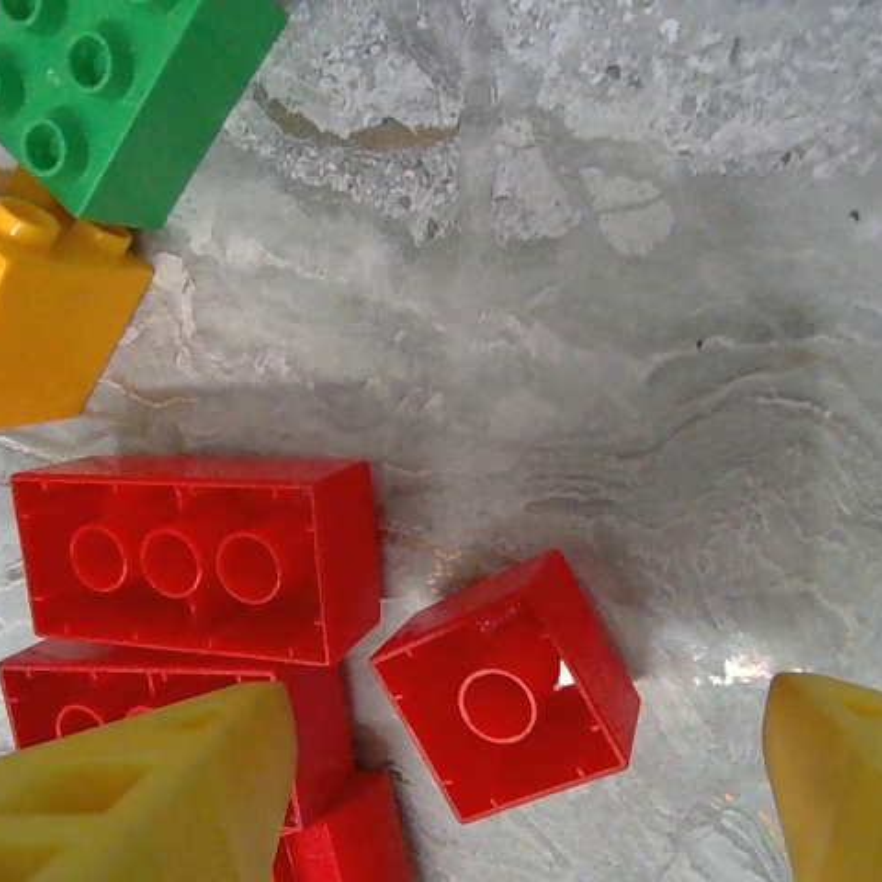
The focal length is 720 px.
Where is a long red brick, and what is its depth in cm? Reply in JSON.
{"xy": [199, 555], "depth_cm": 12.3}
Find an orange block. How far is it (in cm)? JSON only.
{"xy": [15, 313], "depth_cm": 11.9}
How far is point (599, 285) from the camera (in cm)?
11.9
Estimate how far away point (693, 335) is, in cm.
11.7
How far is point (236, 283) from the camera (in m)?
0.14
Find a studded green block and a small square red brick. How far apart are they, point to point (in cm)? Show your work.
Studded green block: pixel (105, 92), depth ~ 11.2 cm
Small square red brick: pixel (506, 689), depth ~ 11.5 cm
Difference across the image ~ 11.4 cm
Depth difference = 11.5 - 11.2 = 0.3 cm
Total distance = sqrt(difference across the image**2 + depth difference**2) = sqrt(11.4**2 + 0.3**2) = 11.4 cm
